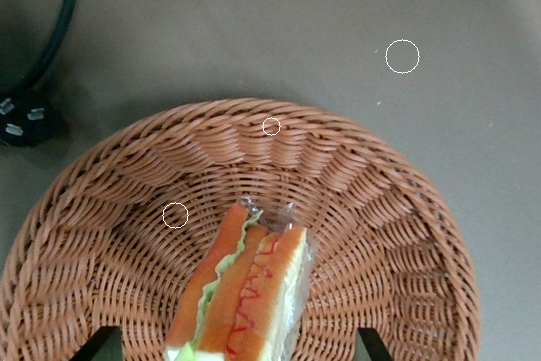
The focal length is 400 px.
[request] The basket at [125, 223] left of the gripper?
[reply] yes
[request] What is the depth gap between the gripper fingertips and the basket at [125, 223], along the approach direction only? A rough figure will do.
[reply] 11 centimetres
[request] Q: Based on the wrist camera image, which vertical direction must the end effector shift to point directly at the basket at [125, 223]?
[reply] up
